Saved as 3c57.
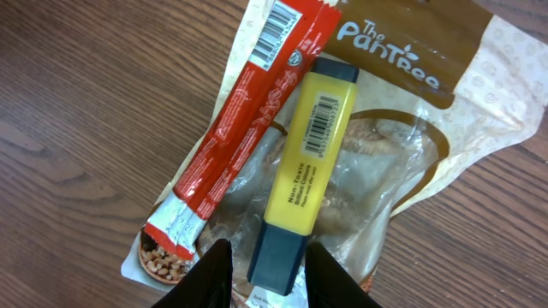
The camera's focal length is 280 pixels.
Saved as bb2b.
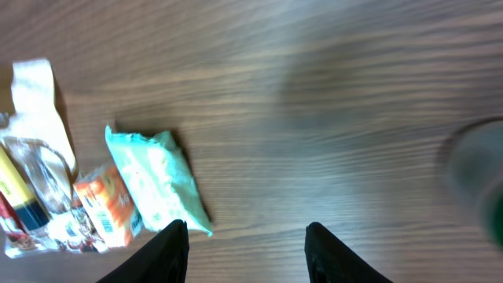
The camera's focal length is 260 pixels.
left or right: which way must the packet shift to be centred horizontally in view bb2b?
right
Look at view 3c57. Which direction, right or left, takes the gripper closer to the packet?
right
